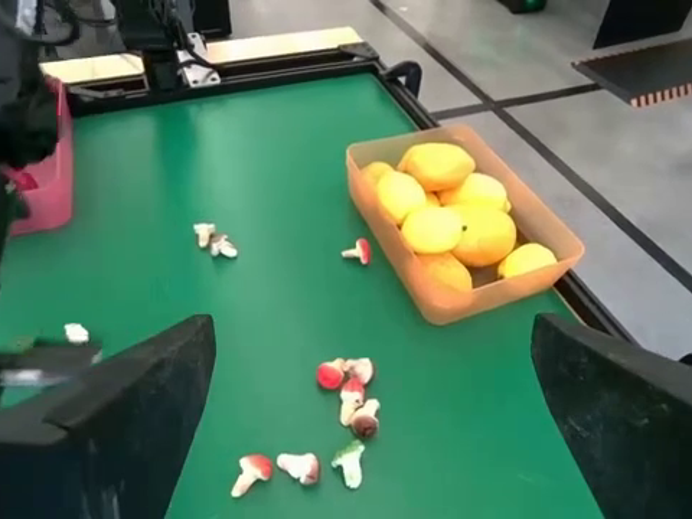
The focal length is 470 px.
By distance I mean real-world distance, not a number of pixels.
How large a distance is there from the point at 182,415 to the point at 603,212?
2.25m

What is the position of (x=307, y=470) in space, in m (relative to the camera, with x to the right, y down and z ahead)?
(-0.032, 0.174, 0.388)

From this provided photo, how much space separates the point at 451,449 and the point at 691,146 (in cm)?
268.1

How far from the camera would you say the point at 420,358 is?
483 mm

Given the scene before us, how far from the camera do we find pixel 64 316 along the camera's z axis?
48.4cm

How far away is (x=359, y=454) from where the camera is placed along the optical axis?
0.40 metres

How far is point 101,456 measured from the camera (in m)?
0.07

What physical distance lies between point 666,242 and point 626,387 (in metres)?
2.23

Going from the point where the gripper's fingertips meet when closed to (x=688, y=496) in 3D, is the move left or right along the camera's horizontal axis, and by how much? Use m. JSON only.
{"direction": "right", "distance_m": 0.041}

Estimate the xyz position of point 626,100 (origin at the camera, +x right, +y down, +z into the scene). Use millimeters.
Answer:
(1563, -890, 2661)

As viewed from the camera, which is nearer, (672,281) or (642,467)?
(642,467)

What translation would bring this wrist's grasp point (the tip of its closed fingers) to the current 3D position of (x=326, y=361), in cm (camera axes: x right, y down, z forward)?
(-2.7, 8.3, 36.2)

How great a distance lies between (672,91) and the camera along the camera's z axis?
2710 millimetres

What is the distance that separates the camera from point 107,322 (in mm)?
482

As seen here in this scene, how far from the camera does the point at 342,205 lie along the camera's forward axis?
0.62m

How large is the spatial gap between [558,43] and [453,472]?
3.40 meters

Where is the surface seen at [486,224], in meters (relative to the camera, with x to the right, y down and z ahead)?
(0.152, -0.039, 0.518)

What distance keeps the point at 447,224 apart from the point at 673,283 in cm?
171.4

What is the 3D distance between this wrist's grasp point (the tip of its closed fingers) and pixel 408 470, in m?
0.35

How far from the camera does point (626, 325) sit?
1.63 m

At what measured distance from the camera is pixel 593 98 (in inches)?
105.04

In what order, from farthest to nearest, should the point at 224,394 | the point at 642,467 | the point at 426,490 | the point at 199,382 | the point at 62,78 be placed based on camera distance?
the point at 62,78 > the point at 224,394 > the point at 426,490 > the point at 199,382 > the point at 642,467

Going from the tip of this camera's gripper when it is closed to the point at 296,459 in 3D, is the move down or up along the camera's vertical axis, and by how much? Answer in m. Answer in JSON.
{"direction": "down", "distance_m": 0.151}

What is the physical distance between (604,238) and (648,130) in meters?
0.98

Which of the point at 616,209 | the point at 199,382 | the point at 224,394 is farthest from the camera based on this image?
the point at 616,209

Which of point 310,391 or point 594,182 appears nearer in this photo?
point 310,391

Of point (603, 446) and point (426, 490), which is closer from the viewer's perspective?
point (603, 446)
